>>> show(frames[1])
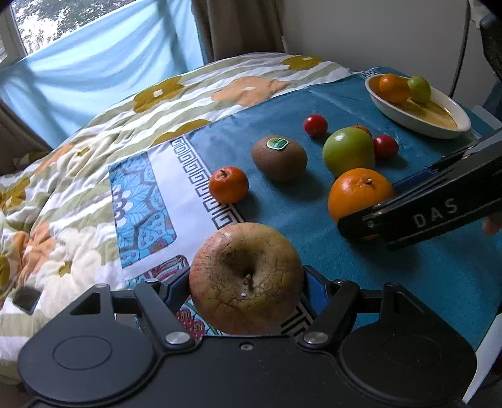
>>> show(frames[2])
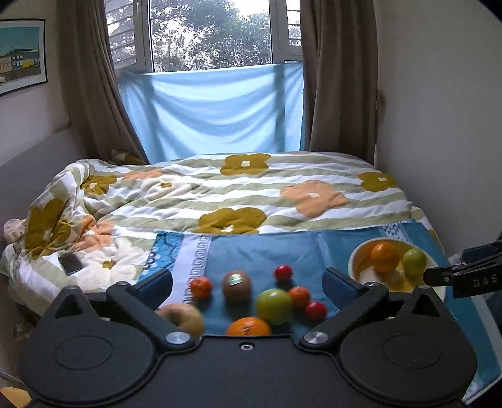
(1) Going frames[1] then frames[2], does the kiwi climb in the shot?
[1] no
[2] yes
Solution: 1
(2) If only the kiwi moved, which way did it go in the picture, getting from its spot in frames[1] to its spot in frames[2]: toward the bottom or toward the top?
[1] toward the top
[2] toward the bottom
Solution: 2
